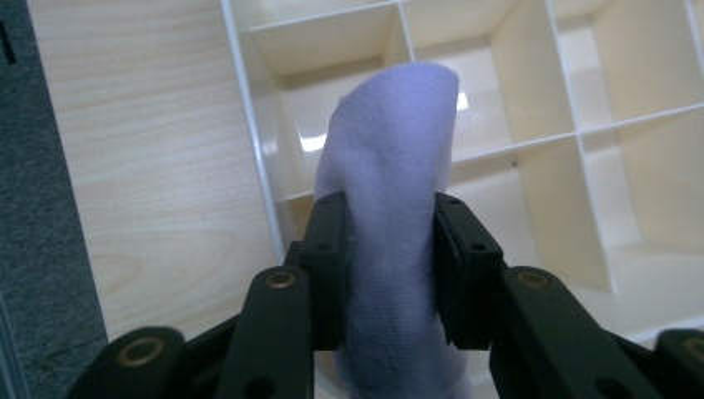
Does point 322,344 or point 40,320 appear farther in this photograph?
point 40,320

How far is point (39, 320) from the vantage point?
0.767 metres

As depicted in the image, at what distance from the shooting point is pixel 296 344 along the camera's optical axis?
5.5 centimetres

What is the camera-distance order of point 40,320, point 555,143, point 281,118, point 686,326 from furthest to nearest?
1. point 40,320
2. point 281,118
3. point 555,143
4. point 686,326

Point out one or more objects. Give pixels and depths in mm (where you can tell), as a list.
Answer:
- pale lavender rolled cloth [394,125]: 82 mm
- cream divided box [533,150]

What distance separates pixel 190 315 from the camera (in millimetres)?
174

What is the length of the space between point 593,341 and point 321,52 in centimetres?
14.7

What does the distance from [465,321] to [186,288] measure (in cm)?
14.3

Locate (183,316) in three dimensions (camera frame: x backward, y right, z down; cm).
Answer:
(-17.4, -8.2, 5.7)

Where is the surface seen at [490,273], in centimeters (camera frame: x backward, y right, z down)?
(-7.6, 2.9, 1.5)

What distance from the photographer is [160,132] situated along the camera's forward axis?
174 millimetres

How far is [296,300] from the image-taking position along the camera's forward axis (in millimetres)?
65

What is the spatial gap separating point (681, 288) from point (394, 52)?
14.3 centimetres

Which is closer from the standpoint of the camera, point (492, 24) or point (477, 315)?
point (477, 315)

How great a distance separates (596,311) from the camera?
0.416 ft

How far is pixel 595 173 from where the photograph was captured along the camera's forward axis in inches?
7.38

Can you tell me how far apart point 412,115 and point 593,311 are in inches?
4.09

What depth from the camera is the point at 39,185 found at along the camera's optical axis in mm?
771
